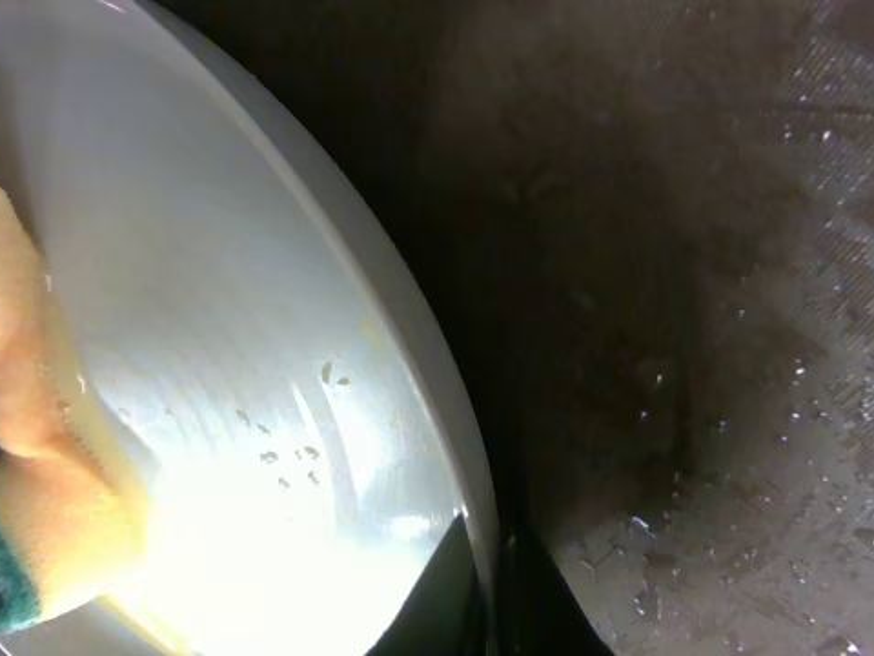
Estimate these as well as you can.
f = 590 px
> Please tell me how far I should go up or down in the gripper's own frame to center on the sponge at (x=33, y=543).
down 31 millimeters
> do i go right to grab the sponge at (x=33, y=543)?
no
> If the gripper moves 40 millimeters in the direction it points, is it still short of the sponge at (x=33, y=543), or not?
no
